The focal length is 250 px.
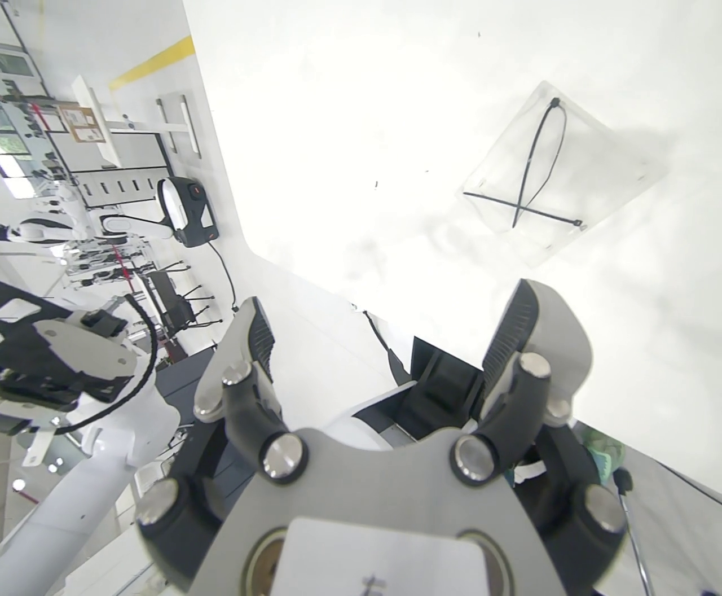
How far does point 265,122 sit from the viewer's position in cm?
42.7

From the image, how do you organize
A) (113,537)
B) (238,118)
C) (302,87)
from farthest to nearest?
1. (113,537)
2. (238,118)
3. (302,87)

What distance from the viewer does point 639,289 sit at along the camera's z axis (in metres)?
0.195

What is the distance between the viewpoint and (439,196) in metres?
0.274

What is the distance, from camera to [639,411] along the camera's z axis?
22.4 centimetres

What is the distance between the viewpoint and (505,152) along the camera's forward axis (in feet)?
0.719

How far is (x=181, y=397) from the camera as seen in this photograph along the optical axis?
332.4 cm

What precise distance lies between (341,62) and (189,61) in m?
2.421

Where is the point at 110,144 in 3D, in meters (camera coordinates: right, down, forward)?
(-2.030, -1.003, 1.871)

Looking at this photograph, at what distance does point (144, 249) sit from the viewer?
414.9 centimetres

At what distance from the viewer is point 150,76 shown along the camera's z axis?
2.306 m

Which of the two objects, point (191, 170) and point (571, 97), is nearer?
point (571, 97)

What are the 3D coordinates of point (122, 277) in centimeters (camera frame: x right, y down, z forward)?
(-435.8, -2.4, 422.0)

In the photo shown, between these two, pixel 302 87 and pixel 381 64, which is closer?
pixel 381 64

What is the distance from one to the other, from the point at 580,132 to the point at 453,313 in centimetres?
20.9

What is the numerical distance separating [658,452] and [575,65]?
327mm

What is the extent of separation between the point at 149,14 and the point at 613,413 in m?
3.422
